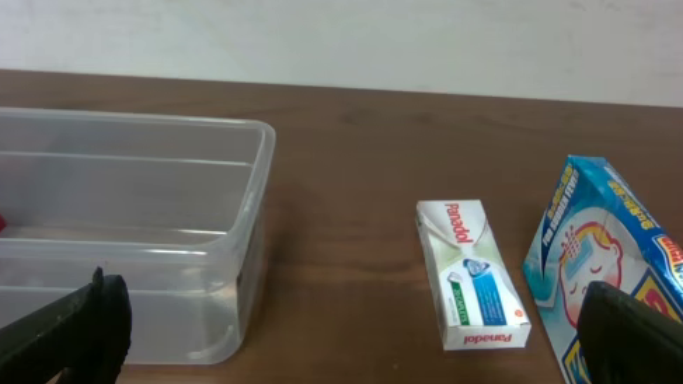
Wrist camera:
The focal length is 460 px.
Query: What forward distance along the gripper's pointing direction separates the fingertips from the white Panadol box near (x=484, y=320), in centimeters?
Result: About 13.3 cm.
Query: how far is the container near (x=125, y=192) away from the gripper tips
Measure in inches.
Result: About 11.7 in.
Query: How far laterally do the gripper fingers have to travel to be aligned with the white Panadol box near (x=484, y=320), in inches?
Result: Right: 3.0 in.
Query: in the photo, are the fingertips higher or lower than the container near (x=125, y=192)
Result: Lower.
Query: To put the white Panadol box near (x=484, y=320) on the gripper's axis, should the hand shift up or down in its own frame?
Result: Down.
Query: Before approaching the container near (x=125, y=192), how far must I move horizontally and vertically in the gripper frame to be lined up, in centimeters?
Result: Left: 17.2 cm; down: 9.9 cm.
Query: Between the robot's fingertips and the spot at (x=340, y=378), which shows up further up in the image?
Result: The robot's fingertips.
